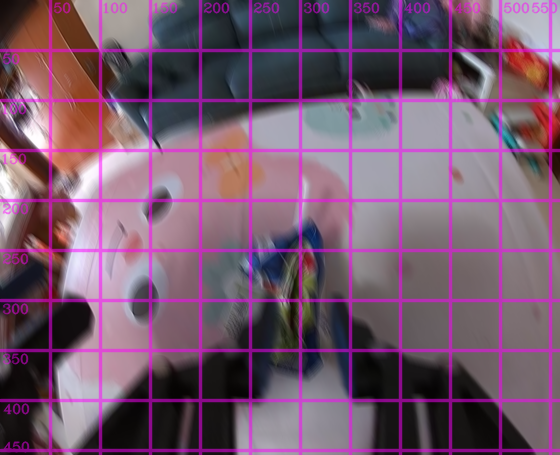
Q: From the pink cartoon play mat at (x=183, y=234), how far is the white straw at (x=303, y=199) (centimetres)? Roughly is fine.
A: 15
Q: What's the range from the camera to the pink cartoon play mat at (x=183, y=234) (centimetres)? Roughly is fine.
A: 27
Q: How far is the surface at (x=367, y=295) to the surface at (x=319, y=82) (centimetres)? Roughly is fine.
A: 137
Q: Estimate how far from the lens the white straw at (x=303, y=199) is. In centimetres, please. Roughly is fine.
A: 25
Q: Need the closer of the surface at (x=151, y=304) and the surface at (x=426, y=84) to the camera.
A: surface at (x=151, y=304)
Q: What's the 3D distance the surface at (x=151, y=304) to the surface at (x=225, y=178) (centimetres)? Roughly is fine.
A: 18
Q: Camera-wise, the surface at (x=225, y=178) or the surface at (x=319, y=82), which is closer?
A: surface at (x=225, y=178)
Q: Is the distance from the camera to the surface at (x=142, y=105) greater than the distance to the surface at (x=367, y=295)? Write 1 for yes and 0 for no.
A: 1
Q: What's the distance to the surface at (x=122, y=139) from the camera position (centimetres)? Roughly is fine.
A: 200
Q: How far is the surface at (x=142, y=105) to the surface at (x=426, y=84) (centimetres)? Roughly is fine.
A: 197
